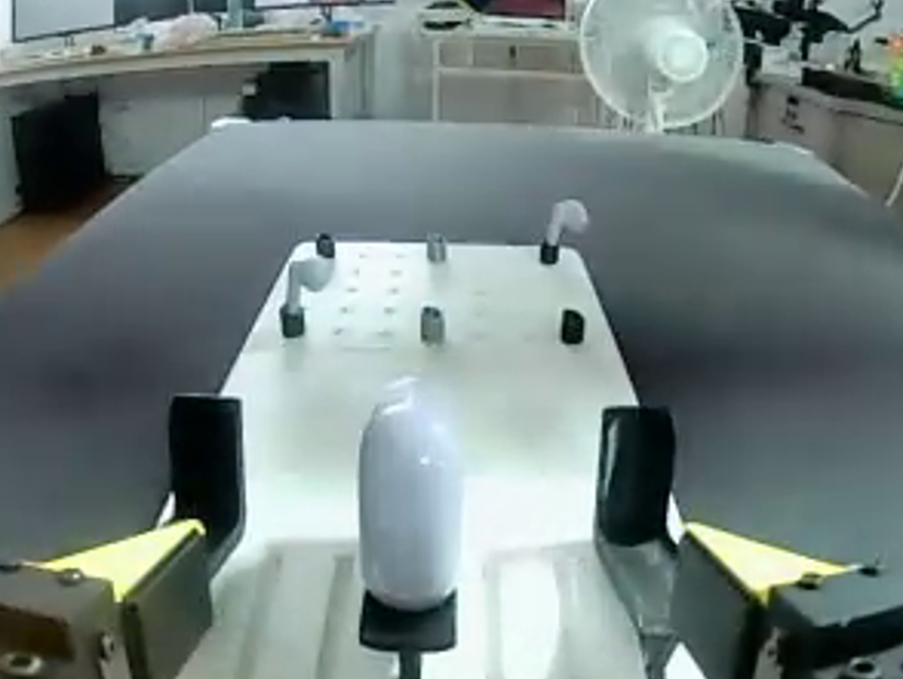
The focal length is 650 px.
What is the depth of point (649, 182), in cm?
50.6
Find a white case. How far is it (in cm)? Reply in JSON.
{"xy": [413, 483], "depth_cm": 12.5}
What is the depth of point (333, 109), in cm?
222.2
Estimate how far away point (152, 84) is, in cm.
269.6
